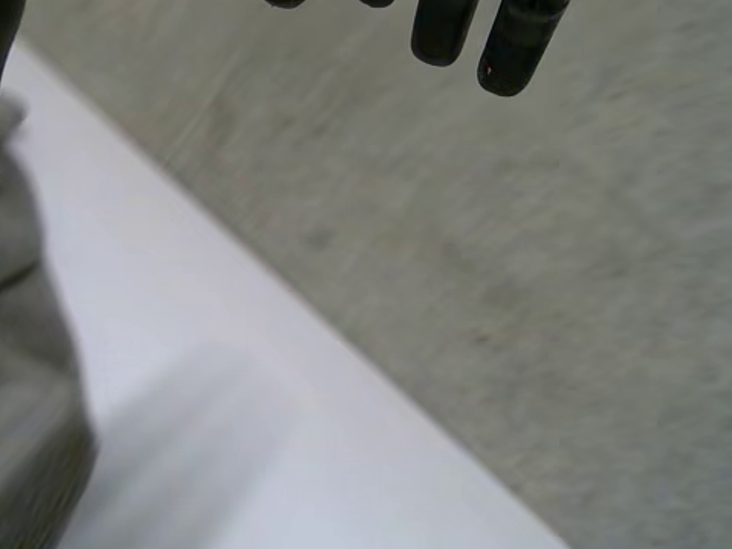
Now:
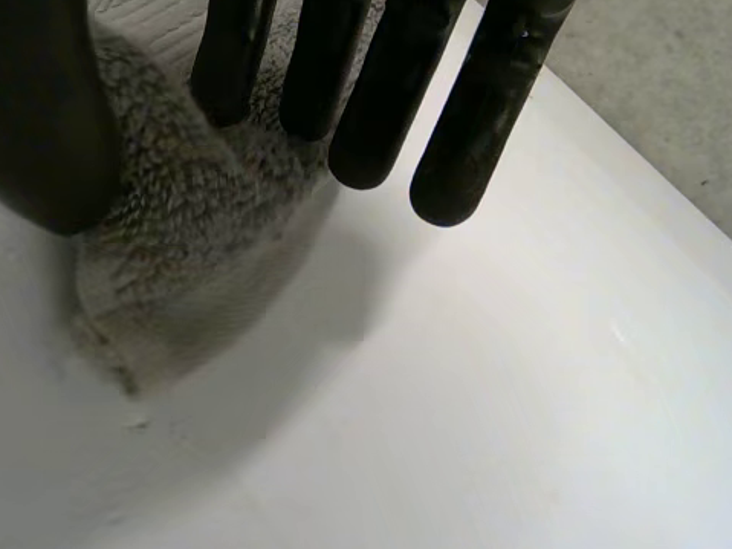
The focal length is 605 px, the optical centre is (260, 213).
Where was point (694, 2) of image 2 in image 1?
[388, 255]
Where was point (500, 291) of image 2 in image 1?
out of view
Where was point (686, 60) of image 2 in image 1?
[390, 296]
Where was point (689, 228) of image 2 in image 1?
[396, 439]
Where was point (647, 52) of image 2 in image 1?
[364, 289]
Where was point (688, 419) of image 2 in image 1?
out of view
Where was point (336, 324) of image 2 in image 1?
out of view
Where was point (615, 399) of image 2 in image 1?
out of view
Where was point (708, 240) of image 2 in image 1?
[411, 445]
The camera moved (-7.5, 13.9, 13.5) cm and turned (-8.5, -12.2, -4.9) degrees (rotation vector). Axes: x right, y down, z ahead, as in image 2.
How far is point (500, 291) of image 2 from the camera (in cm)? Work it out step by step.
Same point in image 1: out of view, so can't triangulate
Depth by eye ≈ 20.4 cm
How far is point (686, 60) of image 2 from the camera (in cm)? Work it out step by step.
Same point in image 1: (390, 296)
Lens distortion: small
Corrected for the turn = (390, 296) rotated by (8.5, 12.2, 4.9) degrees = (527, 225)
Disparity in y = 225 - 60 = 165 px
Pixels from centre = 225 - 213 = 12 px
Depth = (focal length * move down - pixels from centre * move ahead) / disparity = (605 * 13.9 - 12 * 13.5) / 165 = (8409.5 - 162) / 165 = 8247.5 / 165 = 50.0 cm
